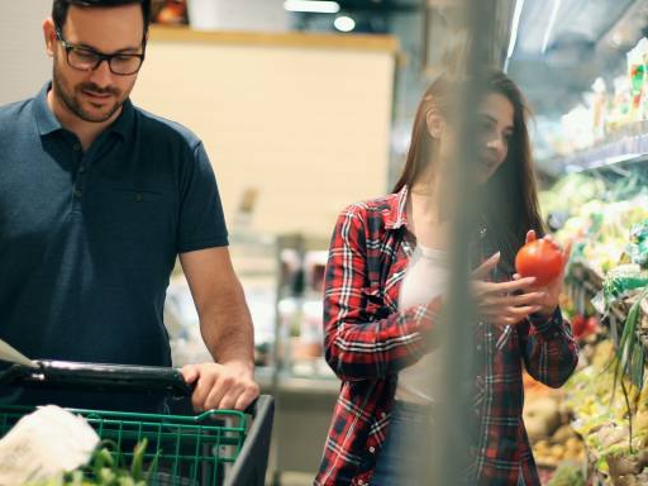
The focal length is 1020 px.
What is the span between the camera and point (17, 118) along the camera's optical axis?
1929mm

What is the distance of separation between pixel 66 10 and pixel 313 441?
11.8 feet

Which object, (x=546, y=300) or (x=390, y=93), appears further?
(x=390, y=93)

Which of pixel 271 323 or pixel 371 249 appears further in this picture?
pixel 271 323

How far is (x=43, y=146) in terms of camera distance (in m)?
1.90

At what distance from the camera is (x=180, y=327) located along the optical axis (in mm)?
4255

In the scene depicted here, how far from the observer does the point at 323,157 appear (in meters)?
5.68

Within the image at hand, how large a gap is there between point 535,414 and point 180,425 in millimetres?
2068

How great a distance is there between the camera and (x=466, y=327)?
0.91 meters

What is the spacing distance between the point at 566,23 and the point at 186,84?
106 inches

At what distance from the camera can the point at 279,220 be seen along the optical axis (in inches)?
229

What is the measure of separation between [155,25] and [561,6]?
2.72 m

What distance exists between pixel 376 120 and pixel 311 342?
1279mm

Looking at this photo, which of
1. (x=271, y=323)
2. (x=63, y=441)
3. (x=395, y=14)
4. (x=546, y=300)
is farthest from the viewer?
(x=395, y=14)

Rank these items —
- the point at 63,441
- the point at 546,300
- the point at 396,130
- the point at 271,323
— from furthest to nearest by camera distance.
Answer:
the point at 396,130 → the point at 271,323 → the point at 546,300 → the point at 63,441

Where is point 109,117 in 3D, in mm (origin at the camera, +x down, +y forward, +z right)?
(-229, 1855, -391)

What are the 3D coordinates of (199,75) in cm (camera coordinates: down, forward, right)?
(-90, 544, -67)

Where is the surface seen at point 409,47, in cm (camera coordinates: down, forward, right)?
(-167, 870, 73)

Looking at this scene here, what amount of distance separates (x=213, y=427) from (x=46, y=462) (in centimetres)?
29

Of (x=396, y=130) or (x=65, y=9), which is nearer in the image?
(x=65, y=9)

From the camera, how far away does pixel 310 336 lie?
5.31 meters

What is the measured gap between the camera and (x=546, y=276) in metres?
1.72

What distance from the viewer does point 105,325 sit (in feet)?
6.22
